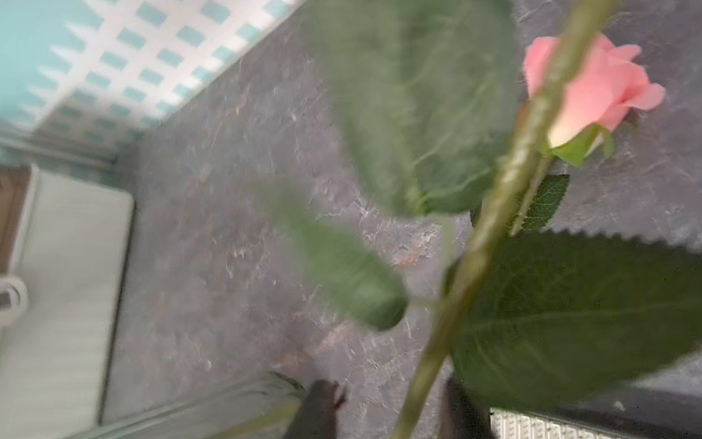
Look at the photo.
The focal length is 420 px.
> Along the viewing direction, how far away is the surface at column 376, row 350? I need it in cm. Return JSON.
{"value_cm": 29.7}
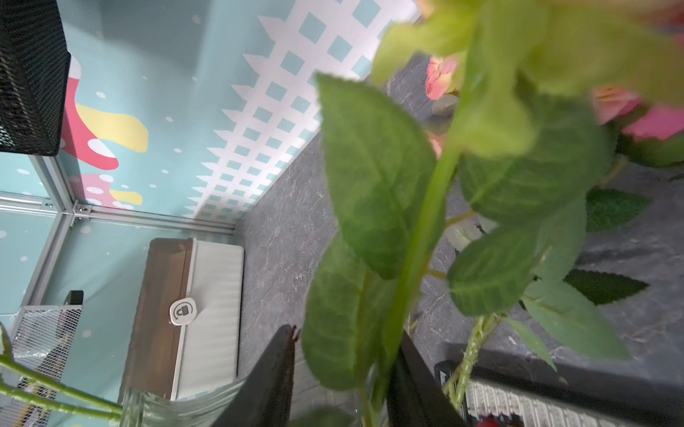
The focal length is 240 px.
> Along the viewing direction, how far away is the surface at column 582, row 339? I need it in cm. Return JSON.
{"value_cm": 11.1}
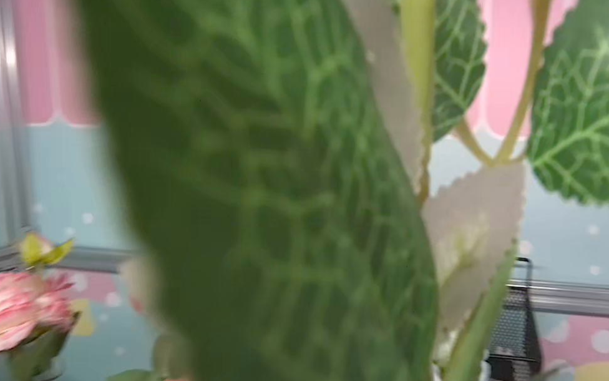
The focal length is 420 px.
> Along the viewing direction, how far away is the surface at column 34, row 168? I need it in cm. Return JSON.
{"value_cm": 90.4}
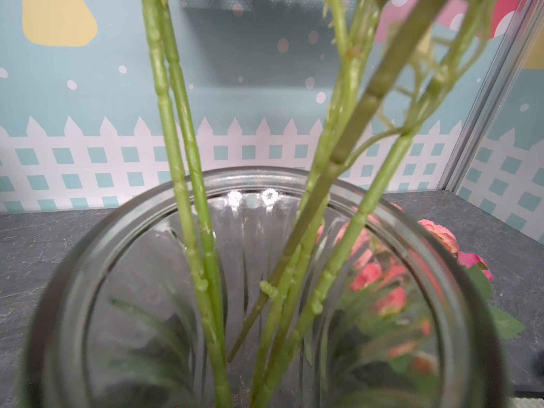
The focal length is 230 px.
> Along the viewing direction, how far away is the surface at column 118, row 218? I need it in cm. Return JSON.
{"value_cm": 7.7}
